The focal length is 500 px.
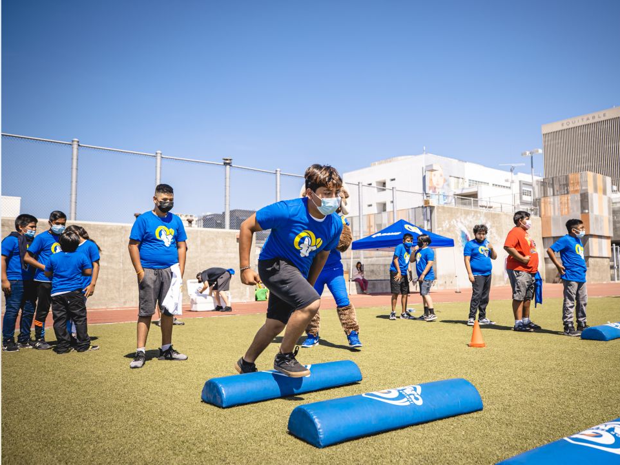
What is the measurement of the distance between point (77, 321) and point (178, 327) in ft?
9.62

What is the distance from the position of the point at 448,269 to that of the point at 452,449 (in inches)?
922

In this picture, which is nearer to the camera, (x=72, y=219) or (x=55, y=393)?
(x=55, y=393)

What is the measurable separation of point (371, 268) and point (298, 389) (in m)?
21.1

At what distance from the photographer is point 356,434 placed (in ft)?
9.88

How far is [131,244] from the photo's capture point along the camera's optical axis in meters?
5.98

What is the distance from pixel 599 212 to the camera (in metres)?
35.4

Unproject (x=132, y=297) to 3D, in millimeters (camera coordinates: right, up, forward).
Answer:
(-5295, -1951, 15450)

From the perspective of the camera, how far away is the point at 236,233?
17418 millimetres

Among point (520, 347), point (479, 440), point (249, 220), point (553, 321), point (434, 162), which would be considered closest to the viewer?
point (479, 440)

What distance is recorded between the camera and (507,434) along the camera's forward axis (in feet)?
9.95

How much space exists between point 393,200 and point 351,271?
418 centimetres

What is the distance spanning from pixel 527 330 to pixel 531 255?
4.32 feet

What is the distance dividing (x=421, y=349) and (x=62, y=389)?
415 cm

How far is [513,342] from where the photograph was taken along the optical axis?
23.1 ft

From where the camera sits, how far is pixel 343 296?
22.4ft

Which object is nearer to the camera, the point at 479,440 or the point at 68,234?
the point at 479,440

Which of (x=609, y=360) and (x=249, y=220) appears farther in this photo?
(x=609, y=360)

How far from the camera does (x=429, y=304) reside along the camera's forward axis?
1076cm

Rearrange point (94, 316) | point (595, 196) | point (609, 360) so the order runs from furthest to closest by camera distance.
point (595, 196), point (94, 316), point (609, 360)

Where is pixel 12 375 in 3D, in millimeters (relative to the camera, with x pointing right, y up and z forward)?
(-3047, -1473, 5394)

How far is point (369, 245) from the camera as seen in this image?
1790 cm

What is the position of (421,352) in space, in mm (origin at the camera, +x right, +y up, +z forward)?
(1438, -1544, 6322)
